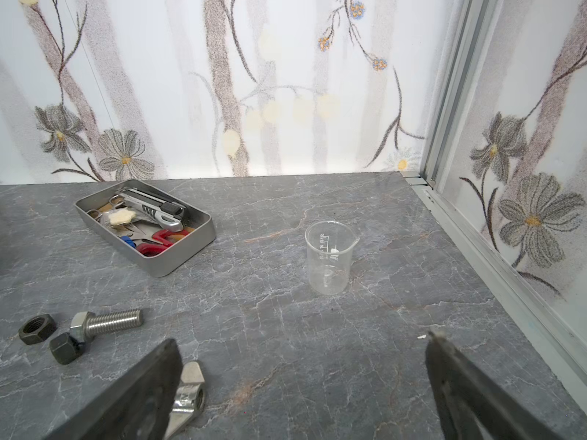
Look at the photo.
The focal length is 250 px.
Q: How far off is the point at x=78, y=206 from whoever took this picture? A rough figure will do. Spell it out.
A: Three hundred sixty-two millimetres.
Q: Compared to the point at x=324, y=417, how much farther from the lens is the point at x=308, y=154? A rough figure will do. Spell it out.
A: Three hundred ten millimetres.
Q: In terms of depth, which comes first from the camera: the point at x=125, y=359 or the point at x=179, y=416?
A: The point at x=179, y=416.
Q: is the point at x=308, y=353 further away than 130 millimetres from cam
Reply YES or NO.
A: YES.
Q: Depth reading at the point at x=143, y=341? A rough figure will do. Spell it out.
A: Two hundred thirty millimetres.
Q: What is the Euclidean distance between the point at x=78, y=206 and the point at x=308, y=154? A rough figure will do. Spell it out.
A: Three hundred seventy-three millimetres.
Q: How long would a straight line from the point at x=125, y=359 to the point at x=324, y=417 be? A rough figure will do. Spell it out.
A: One hundred sixty-nine millimetres.
